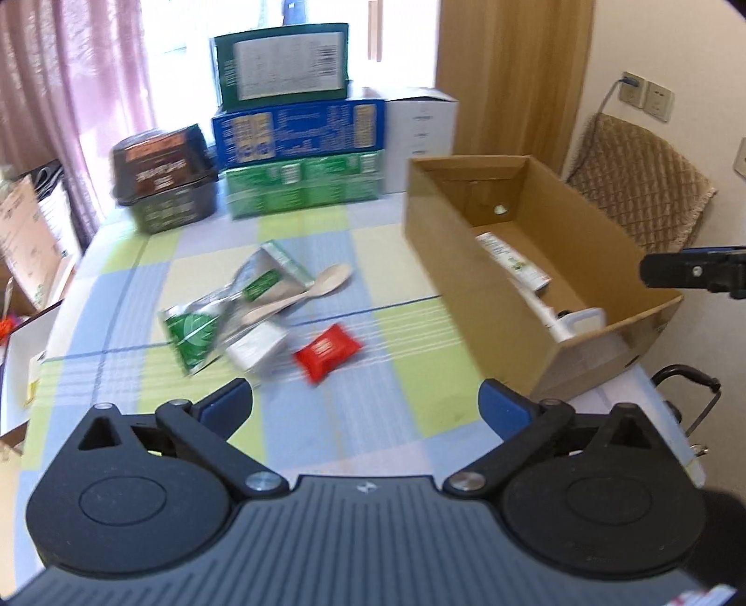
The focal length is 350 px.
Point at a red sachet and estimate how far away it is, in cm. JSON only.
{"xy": [332, 346], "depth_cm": 36.1}
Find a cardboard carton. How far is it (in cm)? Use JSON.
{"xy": [459, 198], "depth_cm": 50.5}
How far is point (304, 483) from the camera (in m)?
0.060
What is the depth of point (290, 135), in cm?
49.0
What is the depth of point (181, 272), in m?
0.469
